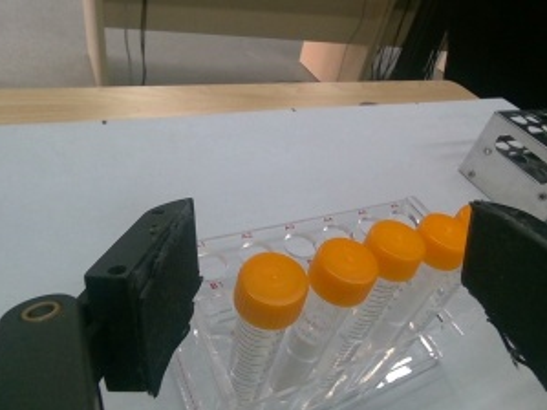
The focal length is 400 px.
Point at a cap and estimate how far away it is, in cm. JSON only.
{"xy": [273, 286], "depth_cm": 11.2}
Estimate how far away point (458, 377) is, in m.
0.245
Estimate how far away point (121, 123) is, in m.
0.359
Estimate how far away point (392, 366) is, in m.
0.235
